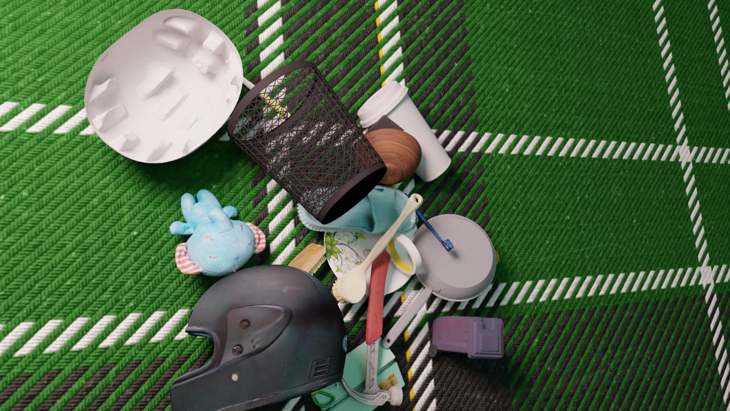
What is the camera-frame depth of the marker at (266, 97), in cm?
111.5
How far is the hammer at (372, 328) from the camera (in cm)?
107.4
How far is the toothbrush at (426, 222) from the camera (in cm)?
115.6
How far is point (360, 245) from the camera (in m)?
1.132
